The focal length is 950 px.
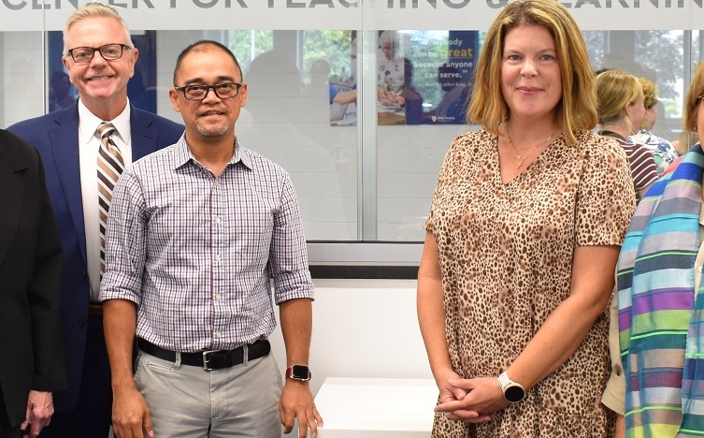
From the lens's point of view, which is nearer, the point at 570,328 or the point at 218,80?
the point at 570,328

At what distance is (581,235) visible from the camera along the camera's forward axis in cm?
208

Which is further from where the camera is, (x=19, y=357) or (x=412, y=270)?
(x=412, y=270)

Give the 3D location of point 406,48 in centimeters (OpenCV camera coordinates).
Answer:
(23, -71, 396)

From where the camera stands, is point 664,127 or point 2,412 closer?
point 2,412

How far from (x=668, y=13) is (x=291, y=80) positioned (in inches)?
62.0

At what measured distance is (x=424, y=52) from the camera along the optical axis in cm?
395

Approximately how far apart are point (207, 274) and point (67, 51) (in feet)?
2.83

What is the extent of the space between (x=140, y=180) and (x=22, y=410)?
0.64 m

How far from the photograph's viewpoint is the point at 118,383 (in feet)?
8.12

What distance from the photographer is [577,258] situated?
2093mm

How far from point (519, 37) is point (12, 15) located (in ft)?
8.91

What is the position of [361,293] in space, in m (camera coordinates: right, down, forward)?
(0.04, 0.28, 3.58)

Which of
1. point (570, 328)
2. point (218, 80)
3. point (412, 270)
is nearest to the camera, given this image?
point (570, 328)

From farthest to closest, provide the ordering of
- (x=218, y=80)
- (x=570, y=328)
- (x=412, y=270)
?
(x=412, y=270)
(x=218, y=80)
(x=570, y=328)

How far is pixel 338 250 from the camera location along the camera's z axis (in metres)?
3.84

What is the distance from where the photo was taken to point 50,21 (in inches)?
160

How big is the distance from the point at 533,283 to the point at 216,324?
84 centimetres

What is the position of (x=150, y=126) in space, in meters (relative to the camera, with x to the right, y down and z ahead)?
(-0.61, -0.28, 2.87)

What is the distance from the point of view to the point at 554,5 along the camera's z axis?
2119 mm

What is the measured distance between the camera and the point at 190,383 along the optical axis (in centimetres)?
248

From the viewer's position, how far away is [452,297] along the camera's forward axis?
2243 millimetres

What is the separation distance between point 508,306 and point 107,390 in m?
1.28
